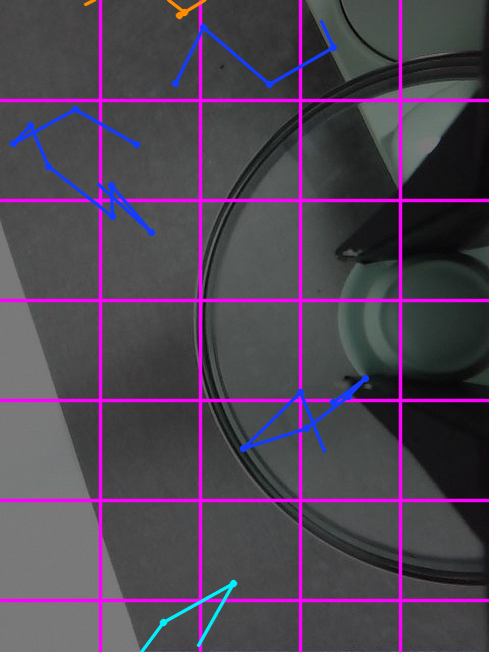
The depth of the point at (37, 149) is 50 centimetres.
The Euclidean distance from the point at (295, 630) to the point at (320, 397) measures 19 centimetres.
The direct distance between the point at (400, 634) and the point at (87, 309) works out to 39 centimetres.
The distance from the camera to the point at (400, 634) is 35 centimetres.
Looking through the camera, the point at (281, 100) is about 40 centimetres away.
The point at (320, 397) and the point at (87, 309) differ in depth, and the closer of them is the point at (320, 397).
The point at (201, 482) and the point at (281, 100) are 34 centimetres apart.
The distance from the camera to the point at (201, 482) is 42 centimetres.
